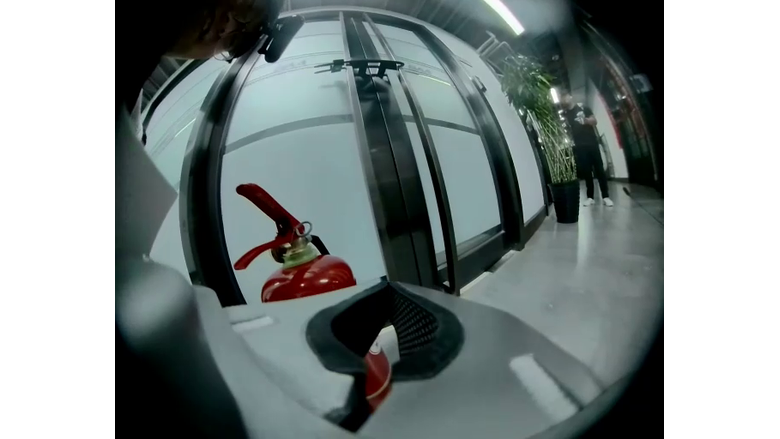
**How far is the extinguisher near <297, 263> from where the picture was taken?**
The depth is 13.2 centimeters.

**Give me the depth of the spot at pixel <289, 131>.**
Maybe 36.2 centimeters.

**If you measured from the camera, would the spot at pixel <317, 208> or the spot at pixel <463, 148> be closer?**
Should be the spot at pixel <317, 208>.

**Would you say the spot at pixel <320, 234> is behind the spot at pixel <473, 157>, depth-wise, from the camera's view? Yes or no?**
No.

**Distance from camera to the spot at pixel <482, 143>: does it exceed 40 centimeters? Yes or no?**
Yes.

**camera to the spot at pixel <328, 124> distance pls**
The spot at pixel <328, 124> sits about 40.9 centimeters away.

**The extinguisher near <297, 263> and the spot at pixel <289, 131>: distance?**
That's roughly 52.4 centimeters.

